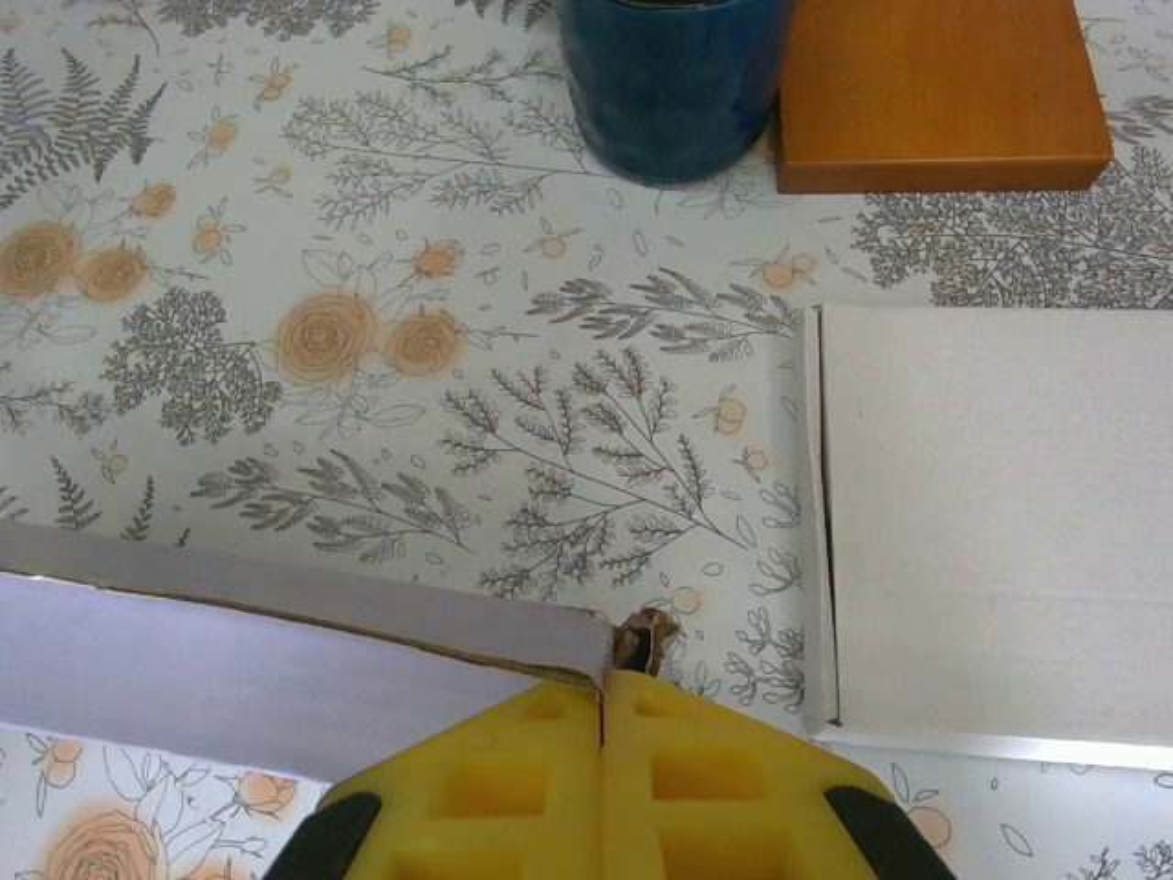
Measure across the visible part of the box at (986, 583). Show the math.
Actual span ≈ 13.2 cm
Edge pixels: (986, 310), (986, 754)
Span in the image = 754 − 310 = 444 px
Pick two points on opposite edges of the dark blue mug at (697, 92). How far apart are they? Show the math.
Actual span ≈ 7.8 cm
Edge pixels: (570, 92), (776, 92)
Span in the image = 776 − 570 = 206 px
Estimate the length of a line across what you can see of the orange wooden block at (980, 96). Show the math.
Actual span ≈ 11.9 cm
Edge pixels: (781, 96), (1096, 96)
Span in the image = 1096 − 781 = 315 px
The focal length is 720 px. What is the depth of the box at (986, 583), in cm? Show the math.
Distance from the camera = focal length × actual span / span in the image = 720 × 13.2 / 444 = 21.4 cm
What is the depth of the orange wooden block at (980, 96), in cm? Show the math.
Distance from the camera = focal length × actual span / span in the image = 720 × 11.9 / 315 = 27.2 cm
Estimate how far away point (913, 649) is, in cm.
19.5
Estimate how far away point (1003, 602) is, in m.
0.196
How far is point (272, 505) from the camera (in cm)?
26.1
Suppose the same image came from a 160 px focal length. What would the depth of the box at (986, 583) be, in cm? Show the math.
Distance from the camera = focal length × actual span / span in the image = 160 × 13.2 / 444 = 4.8 cm
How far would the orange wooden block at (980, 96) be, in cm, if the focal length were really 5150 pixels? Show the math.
Distance from the camera = focal length × actual span / span in the image = 5150 × 11.9 / 315 = 194.6 cm
